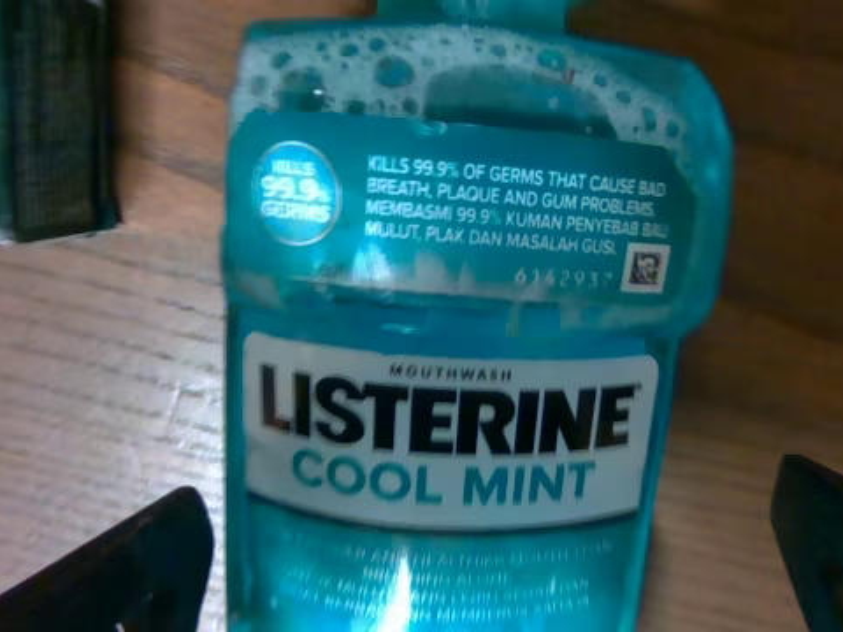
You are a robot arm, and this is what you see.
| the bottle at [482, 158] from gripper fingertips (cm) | 6.0 |
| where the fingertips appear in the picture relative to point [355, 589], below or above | above |
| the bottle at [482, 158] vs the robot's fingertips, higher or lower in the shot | higher |
